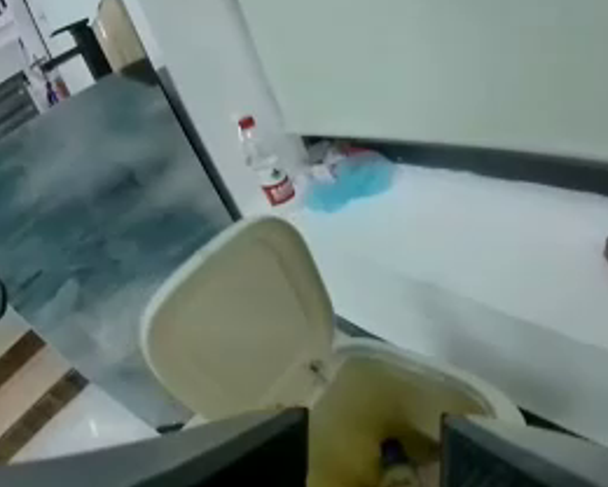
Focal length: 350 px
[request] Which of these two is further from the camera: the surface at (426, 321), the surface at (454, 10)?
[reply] the surface at (426, 321)
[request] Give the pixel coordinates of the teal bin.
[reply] I'd need a view that shows the teal bin, and this one doesn't.
